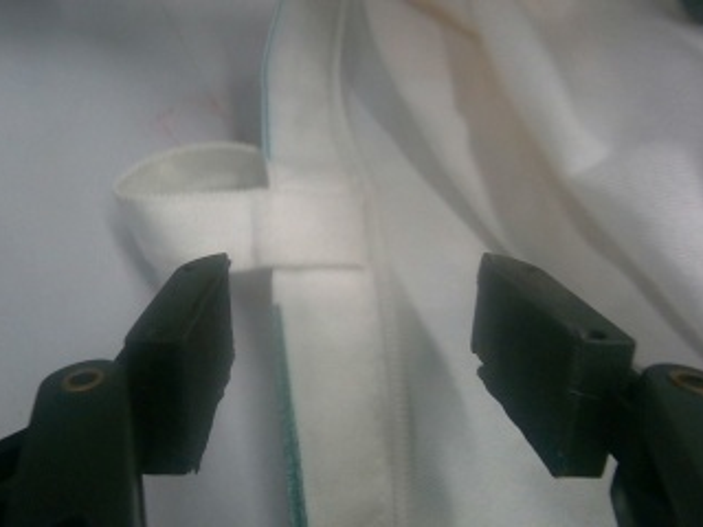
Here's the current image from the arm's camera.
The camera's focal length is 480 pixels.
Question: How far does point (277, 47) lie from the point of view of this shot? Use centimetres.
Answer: Roughly 16.6 centimetres.

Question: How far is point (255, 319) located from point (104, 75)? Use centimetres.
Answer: Best guess: 13.1 centimetres.

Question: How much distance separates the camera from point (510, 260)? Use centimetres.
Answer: Depth: 9.9 centimetres.

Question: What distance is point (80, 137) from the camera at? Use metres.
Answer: 0.178 metres from the camera.

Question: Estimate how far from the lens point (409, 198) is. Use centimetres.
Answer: Estimated at 17.8 centimetres.

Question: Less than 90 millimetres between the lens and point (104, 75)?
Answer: Nope

